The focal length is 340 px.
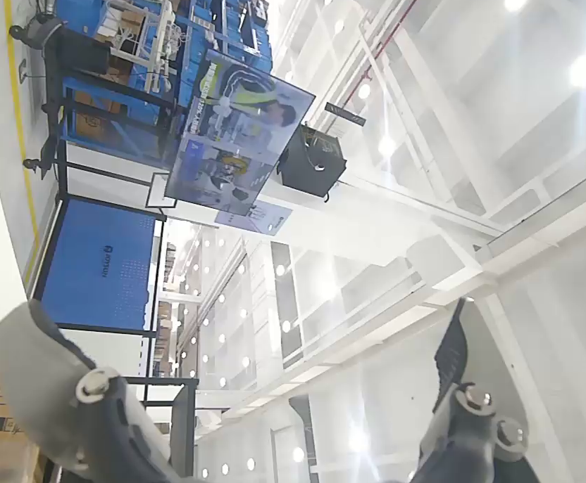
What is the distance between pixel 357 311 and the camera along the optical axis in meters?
4.633

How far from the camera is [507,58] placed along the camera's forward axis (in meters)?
3.336

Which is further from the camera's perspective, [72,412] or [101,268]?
[101,268]

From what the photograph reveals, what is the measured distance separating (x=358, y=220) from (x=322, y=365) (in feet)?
7.960

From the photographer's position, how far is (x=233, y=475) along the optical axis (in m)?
5.455

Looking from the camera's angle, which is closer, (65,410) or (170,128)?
(65,410)

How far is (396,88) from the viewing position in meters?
4.239

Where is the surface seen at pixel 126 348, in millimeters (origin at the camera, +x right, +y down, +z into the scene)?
(-1557, 989, 3017)

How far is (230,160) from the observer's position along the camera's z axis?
3050 millimetres

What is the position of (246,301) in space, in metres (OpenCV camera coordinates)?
(-0.839, 1.086, 6.066)

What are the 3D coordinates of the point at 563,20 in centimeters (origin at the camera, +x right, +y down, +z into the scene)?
(228.1, -188.0, 289.6)

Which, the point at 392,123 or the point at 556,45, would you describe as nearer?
the point at 556,45

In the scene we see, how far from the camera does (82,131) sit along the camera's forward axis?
307.8cm

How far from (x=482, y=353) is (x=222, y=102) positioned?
2873mm

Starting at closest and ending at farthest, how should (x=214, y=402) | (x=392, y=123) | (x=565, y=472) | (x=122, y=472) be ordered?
(x=122, y=472) < (x=565, y=472) < (x=392, y=123) < (x=214, y=402)

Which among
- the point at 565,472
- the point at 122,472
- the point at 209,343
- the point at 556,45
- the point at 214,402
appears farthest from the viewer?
the point at 209,343

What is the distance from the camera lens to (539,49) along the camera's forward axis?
10.076ft

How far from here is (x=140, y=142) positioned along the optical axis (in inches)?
124.50

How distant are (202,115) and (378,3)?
2963 mm

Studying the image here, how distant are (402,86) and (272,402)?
16.796ft

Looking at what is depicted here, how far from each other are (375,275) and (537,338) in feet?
6.649

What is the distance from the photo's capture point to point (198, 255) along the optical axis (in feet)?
21.529

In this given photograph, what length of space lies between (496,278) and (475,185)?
38.40 inches
